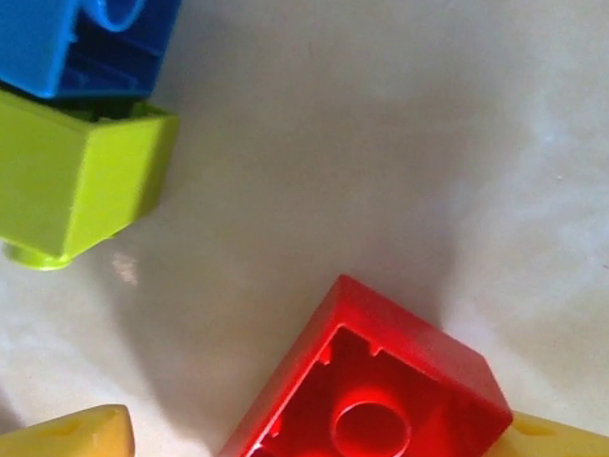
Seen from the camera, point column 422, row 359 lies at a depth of 6.6 cm.
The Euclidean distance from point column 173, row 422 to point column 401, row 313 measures 5.8 cm.
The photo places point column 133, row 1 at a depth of 7.3 cm.
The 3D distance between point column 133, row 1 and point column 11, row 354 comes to 8.1 cm.
